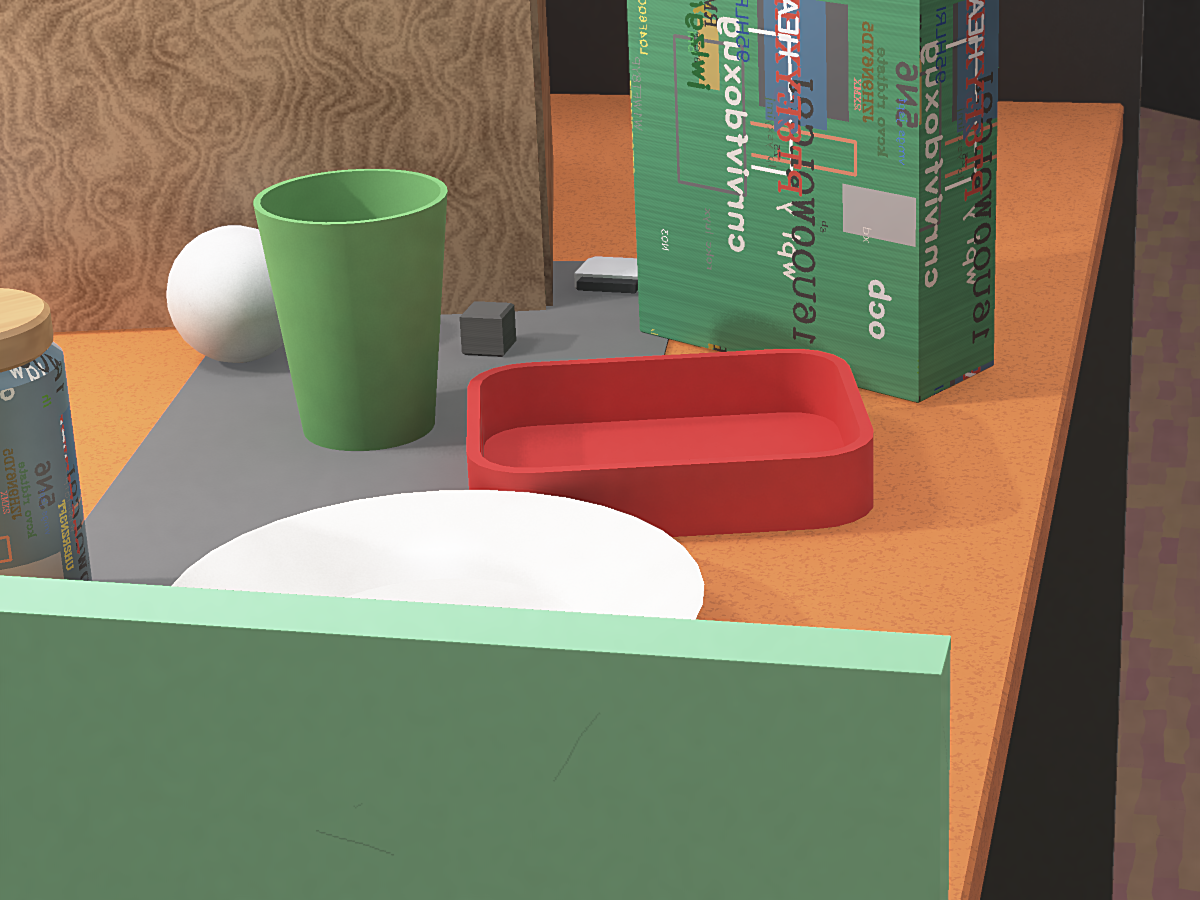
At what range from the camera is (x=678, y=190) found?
125.3cm

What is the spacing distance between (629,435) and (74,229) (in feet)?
1.097

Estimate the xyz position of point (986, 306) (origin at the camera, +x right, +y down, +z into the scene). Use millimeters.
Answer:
(179, -67, 1217)

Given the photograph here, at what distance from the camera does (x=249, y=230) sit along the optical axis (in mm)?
1264

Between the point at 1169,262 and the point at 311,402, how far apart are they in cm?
318.5

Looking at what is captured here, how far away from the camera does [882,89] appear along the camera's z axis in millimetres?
1152

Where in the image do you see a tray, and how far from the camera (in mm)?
[681,427], 1170 mm

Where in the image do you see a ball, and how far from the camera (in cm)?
[225, 296], 124.3 cm

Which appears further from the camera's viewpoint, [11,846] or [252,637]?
[11,846]

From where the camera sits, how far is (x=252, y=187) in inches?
51.64

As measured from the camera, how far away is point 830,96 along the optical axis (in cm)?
117.3

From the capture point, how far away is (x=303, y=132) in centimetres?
130.2

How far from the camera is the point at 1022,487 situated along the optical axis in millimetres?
1103

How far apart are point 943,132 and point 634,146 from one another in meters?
0.171

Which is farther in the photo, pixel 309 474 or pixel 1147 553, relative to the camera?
pixel 1147 553

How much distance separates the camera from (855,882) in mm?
617

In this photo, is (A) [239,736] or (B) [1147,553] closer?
(A) [239,736]

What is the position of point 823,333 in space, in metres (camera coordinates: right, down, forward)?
(0.104, -0.054, 1.218)

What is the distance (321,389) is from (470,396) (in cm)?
7.0
